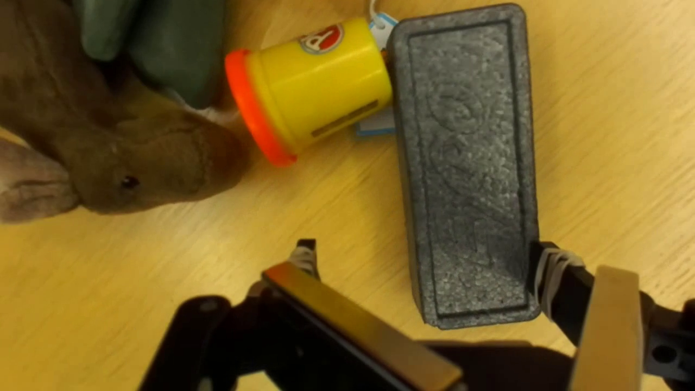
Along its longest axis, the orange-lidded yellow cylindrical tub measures 2in.
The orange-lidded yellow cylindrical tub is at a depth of 6in.
